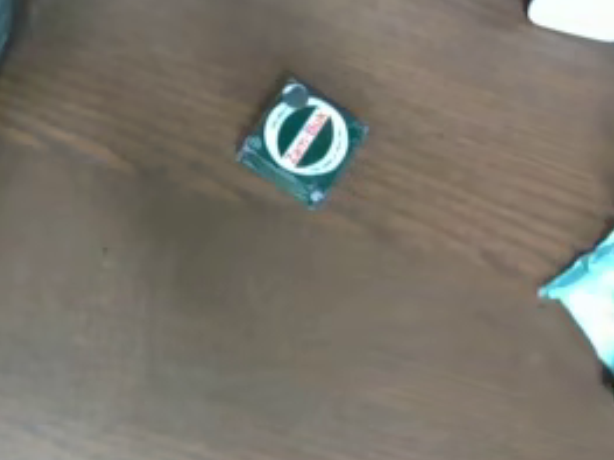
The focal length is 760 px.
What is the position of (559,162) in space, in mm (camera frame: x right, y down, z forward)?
(179, -48, 571)

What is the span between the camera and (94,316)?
0.458 m

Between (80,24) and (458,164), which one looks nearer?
(80,24)

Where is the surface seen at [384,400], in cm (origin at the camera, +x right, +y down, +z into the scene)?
(4.7, 10.9, 49.0)

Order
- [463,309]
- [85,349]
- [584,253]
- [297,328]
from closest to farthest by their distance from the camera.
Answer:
[85,349] < [297,328] < [463,309] < [584,253]

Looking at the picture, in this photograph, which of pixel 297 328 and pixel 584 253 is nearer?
pixel 297 328

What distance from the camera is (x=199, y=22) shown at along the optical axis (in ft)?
1.741

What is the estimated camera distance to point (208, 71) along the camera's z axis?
0.522 metres

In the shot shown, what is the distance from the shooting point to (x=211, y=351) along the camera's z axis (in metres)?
0.471

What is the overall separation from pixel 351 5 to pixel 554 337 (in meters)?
0.274

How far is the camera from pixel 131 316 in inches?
18.28

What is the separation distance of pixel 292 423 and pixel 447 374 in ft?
0.355

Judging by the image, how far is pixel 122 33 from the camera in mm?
514

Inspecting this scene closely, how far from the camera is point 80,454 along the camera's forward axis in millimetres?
434

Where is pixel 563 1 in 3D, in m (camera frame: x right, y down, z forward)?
(0.182, -0.164, 0.571)

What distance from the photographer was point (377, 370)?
0.495 m

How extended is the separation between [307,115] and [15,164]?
19.2 cm

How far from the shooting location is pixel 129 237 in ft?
1.566

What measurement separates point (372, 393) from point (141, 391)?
0.147 m

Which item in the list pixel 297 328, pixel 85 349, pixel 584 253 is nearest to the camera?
pixel 85 349

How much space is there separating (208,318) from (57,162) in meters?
0.141

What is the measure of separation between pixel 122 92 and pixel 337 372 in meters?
0.233

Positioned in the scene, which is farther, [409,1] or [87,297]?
[409,1]
